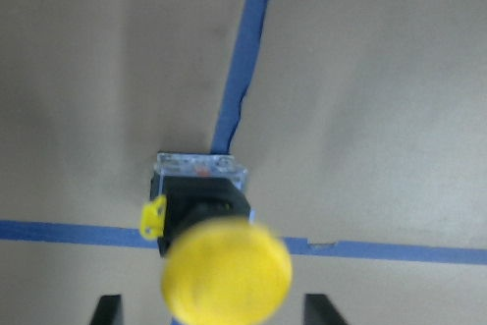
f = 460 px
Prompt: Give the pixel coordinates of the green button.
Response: green button not visible

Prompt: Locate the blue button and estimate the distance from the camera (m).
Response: blue button not found

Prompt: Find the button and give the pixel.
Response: (224, 263)

